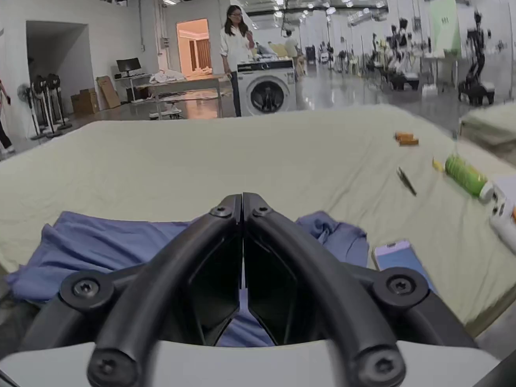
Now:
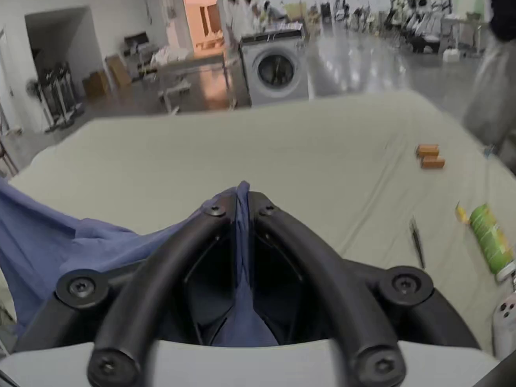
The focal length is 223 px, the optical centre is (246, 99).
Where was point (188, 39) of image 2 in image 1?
[178, 69]
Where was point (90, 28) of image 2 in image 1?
[85, 46]
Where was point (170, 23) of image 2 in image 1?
[162, 53]
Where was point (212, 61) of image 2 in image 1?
[208, 85]
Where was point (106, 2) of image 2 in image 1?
[103, 23]
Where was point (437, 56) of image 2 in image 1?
[416, 92]
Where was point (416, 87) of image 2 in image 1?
hidden
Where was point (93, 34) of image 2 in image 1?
[87, 53]
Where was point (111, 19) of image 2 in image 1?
[106, 40]
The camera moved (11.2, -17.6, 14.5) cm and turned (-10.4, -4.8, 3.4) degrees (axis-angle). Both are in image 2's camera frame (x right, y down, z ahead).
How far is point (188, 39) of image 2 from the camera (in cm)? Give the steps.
In image 1: (178, 69)
Lens distortion: small
Corrected for the turn = (178, 69) rotated by (10.4, 4.8, -3.4) degrees = (193, 31)
Disparity in y = 31 - 39 = -8 px, too small to triangulate
Estimated depth: about 722.2 cm
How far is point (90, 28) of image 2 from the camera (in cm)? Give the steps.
In image 1: (85, 46)
Lens distortion: too large to triangulate
Estimated depth: about 469.5 cm
